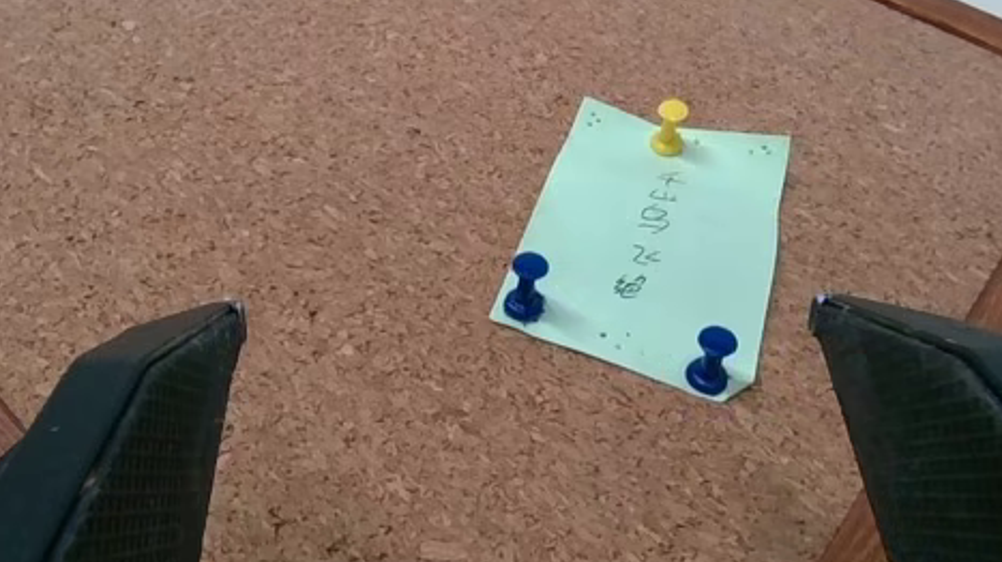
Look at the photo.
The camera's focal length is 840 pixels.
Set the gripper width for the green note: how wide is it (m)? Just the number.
0.057
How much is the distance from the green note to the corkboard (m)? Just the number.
0.132
